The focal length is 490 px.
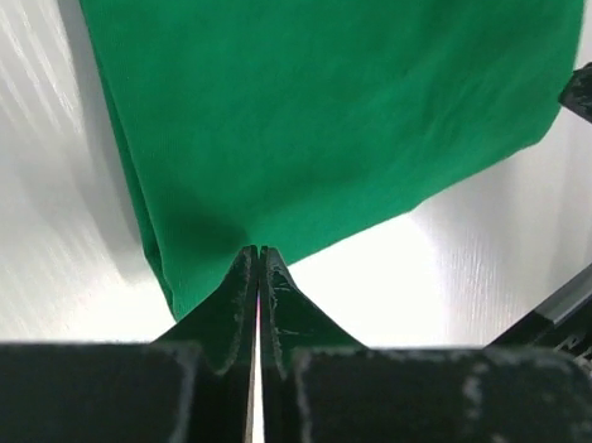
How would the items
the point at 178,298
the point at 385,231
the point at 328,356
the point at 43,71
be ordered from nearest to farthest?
the point at 328,356, the point at 43,71, the point at 178,298, the point at 385,231

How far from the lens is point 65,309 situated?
0.16 metres

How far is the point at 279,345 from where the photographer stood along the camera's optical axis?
77 millimetres

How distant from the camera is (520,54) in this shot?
0.23 meters

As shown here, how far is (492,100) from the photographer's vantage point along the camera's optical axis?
23.1cm

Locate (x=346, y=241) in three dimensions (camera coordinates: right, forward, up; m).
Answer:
(0.022, 0.227, -0.009)

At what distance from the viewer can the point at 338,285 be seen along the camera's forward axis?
0.24 meters

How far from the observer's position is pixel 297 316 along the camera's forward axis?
0.09 metres

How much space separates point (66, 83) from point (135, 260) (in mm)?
65

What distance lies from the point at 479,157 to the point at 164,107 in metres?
0.16

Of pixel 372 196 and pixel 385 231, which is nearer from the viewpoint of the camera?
pixel 372 196

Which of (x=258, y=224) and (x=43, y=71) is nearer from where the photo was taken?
(x=43, y=71)

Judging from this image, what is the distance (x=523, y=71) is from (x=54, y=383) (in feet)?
0.82

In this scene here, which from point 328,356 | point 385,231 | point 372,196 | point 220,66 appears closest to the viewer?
point 328,356

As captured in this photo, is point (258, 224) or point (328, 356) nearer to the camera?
point (328, 356)

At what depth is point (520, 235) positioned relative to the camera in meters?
0.32

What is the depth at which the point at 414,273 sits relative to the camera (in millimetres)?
271

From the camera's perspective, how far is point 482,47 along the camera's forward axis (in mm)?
212

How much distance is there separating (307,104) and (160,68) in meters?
0.06

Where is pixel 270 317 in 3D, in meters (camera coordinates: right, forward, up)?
(-0.005, 0.091, -0.017)

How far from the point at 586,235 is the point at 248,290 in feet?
1.17

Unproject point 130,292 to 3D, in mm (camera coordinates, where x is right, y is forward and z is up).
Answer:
(-59, 173, -25)

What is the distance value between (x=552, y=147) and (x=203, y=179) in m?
0.23
